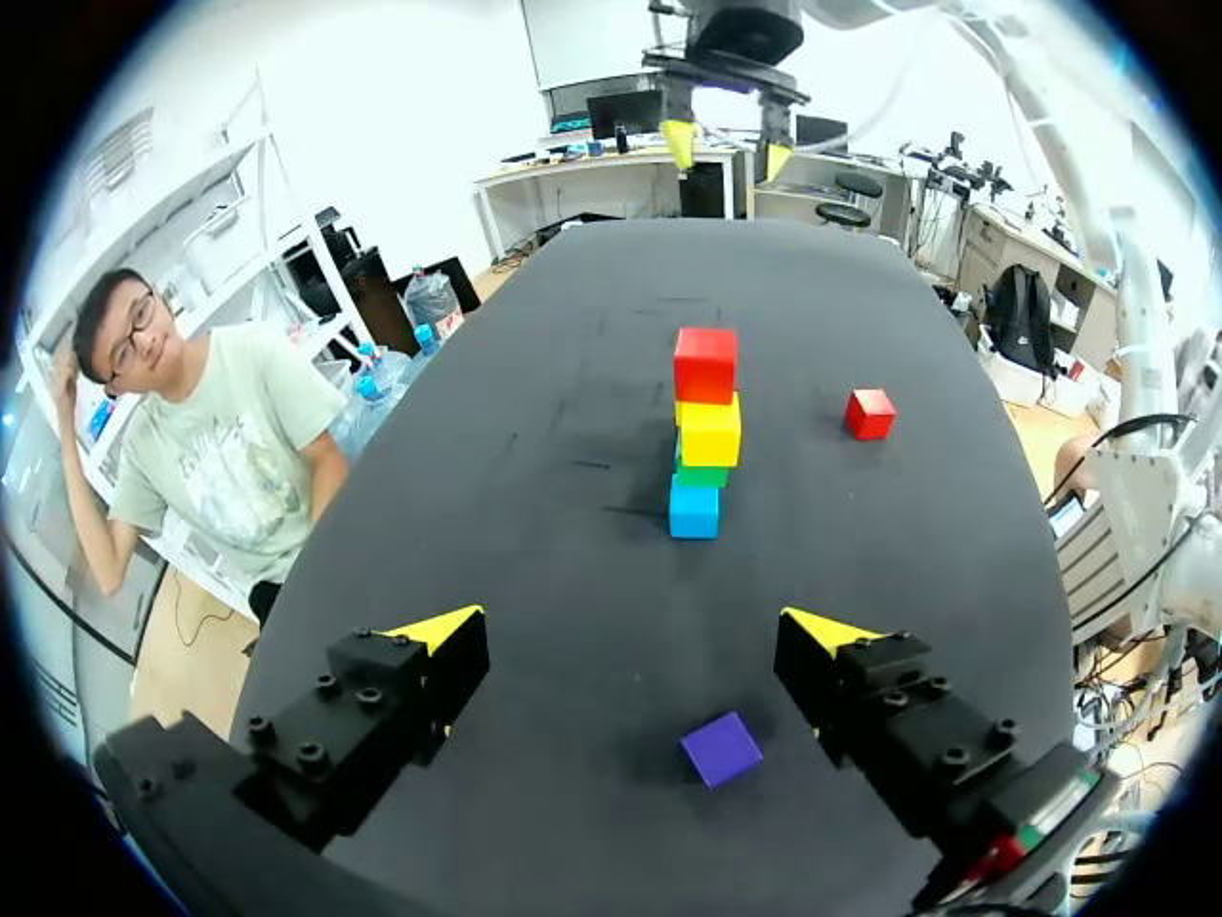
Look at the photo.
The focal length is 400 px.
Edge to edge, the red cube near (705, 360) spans 31 millimeters.
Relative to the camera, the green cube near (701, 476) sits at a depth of 232 millimeters.
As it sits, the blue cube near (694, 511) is 34 millimeters tall.
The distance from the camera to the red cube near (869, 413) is 271 millimeters.
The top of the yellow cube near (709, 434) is 91 millimeters above the work surface.
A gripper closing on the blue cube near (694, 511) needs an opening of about 30 millimeters.
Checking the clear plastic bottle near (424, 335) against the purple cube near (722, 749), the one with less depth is the purple cube.
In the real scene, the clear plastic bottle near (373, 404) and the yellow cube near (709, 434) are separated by 1196 millimeters, point to point.
